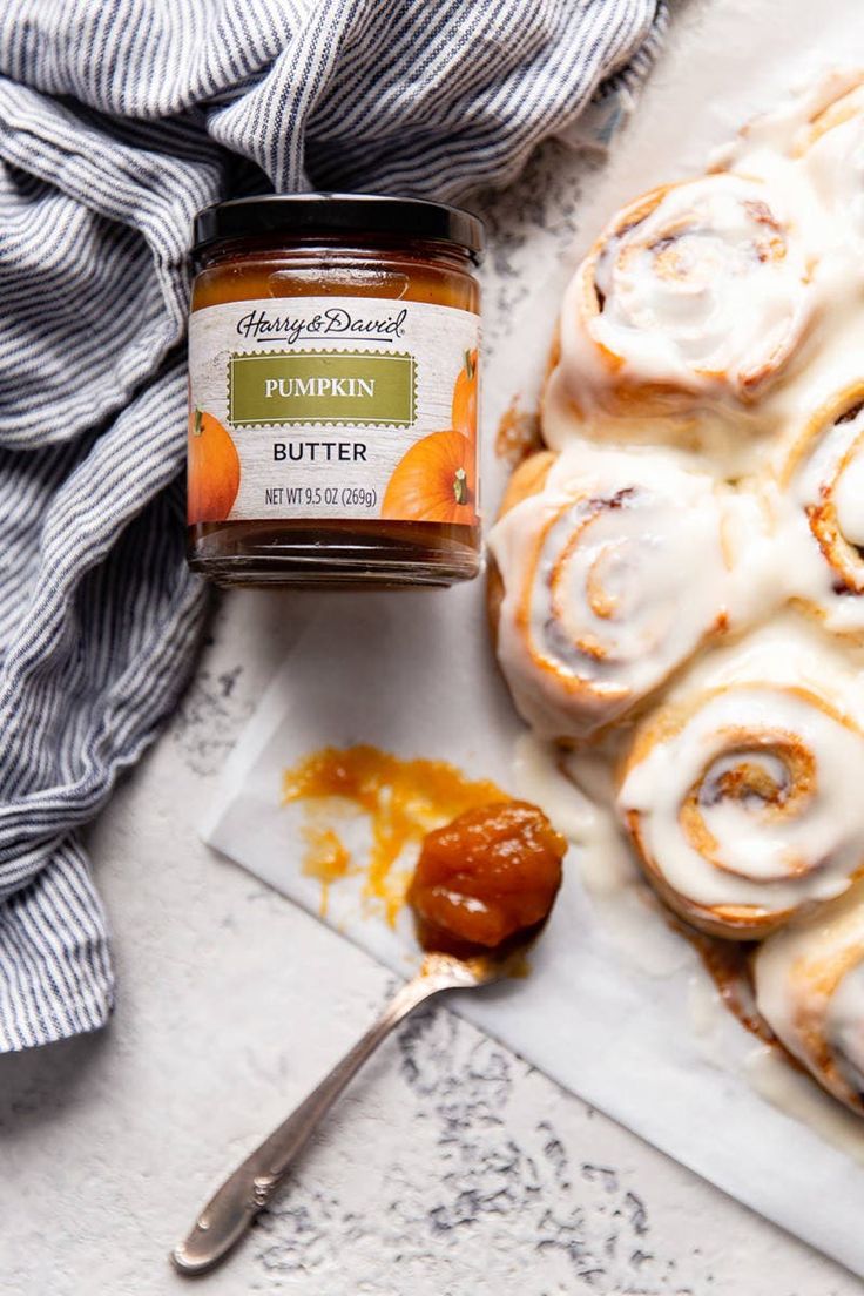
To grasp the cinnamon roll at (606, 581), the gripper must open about 3.0 inches.
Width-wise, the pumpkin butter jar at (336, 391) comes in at 2.6 inches.
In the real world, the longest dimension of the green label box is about 1.7 inches.
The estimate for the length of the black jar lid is 2.6 inches.
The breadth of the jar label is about 2.6 inches.
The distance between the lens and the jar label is 19.3 inches.
